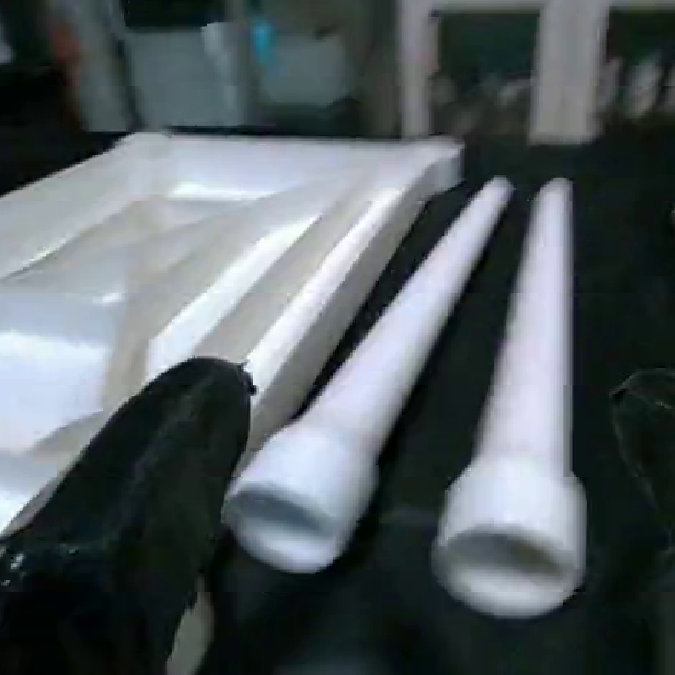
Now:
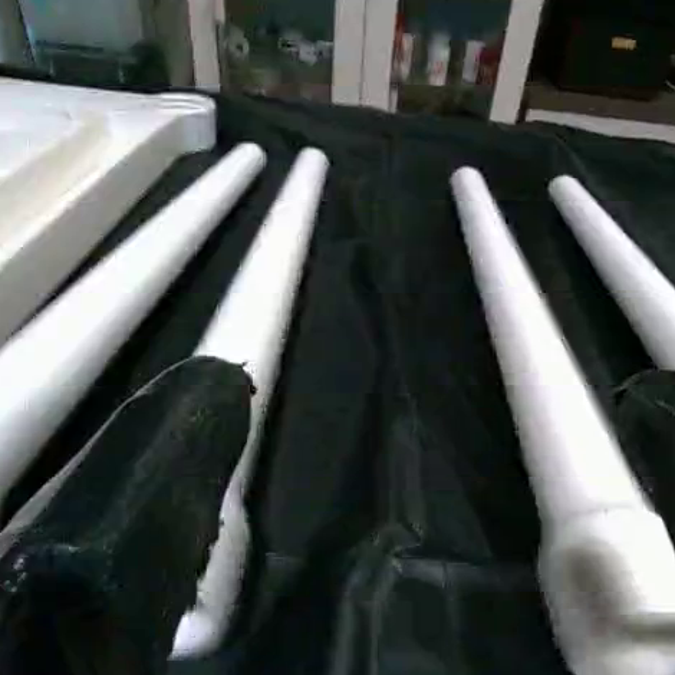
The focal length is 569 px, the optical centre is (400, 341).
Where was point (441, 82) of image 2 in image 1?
[644, 108]
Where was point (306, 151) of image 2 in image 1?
[554, 182]
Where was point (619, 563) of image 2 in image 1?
out of view
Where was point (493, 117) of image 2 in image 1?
out of view
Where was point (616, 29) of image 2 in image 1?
out of view
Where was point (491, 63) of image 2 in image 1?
out of view
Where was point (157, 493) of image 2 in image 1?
on the gripper
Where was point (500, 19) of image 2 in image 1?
out of view
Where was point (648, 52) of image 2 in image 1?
out of view
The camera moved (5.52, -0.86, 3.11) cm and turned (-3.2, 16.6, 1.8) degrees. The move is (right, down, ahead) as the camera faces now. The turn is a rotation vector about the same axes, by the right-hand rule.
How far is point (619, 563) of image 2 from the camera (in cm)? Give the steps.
Match in image 1: out of view, so can't triangulate
Depth ≈ 14.8 cm
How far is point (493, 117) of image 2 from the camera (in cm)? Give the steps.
Match in image 1: out of view, so can't triangulate
Depth ≈ 130.0 cm
